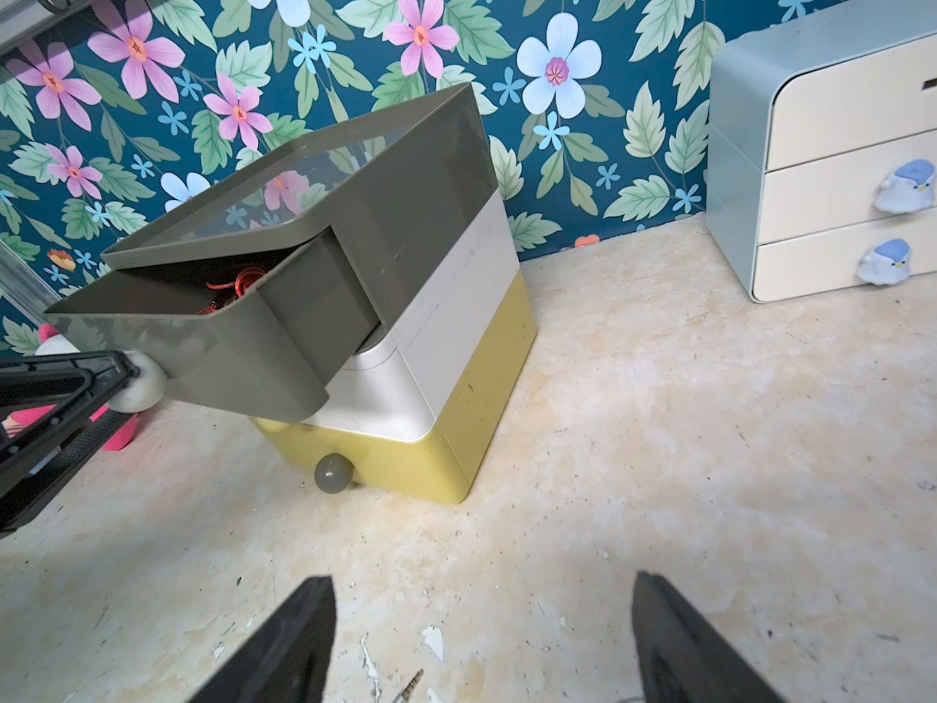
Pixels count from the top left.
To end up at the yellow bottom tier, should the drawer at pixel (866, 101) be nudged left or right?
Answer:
left
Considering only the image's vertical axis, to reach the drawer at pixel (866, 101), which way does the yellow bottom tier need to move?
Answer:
up
